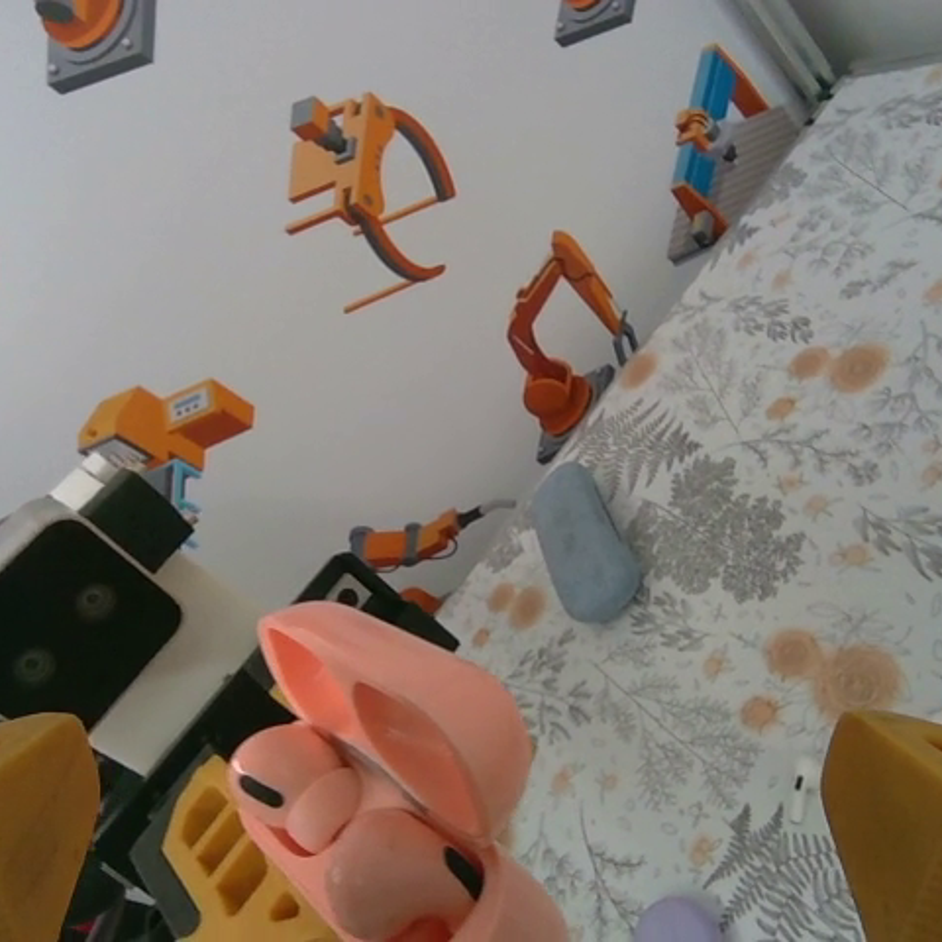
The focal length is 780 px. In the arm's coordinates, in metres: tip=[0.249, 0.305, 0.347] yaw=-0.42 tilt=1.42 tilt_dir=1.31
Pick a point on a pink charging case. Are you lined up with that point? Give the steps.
Pink charging case: pixel (420, 721)
Going straight down, the gripper lands at: (460, 751)
Offset right in the image ≈ -0.006 m
Offset up in the image ≈ 0.007 m
Image right, in the arm's axes = (cos(yaw), sin(yaw)) = (cos(-0.42), sin(-0.42)) = (0.913, -0.408)
Image up, in the arm's axes = (-sin(yaw), cos(yaw)) = (0.408, 0.913)
Move = offset right × image right + offset up × image up = -0.006 × (0.913, -0.408) + 0.007 × (0.408, 0.913) = (-0.003, 0.009) m
New position = tip + move = (0.249, 0.305) + (-0.003, 0.009) = (0.246, 0.314) m
Distance to move = √((-0.003)² + 0.009²) = 0.009 m
Lined up (within 0.02 m)? 0.009 < 0.02, so yes
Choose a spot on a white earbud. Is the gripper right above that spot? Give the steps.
White earbud: pixel (803, 785)
Going straight down, the gripper lands at: (460, 751)
Offset right in the image ≈ -0.081 m, after correcting for the viewing angle (in raw pixels, the point is right of the landing spot)
Offset up in the image ≈ 0.153 m, after correcting for the viewing angle (in raw pixels, the point is below the landing spot)
Image right, in the arm's axes = (cos(yaw), sin(yaw)) = (cos(-0.42), sin(-0.42)) = (0.913, -0.408)
Image up, in the arm's axes = (-sin(yaw), cos(yaw)) = (0.408, 0.913)
Move = offset right × image right + offset up × image up = -0.081 × (0.913, -0.408) + 0.153 × (0.408, 0.913) = (-0.012, 0.173) m
New position = tip + move = (0.249, 0.305) + (-0.012, 0.173) = (0.237, 0.478) m
Distance to move = √((-0.012)² + 0.173²) = 0.173 m
Lined up (within 0.02 m)? 0.173 ≥ 0.02, so no
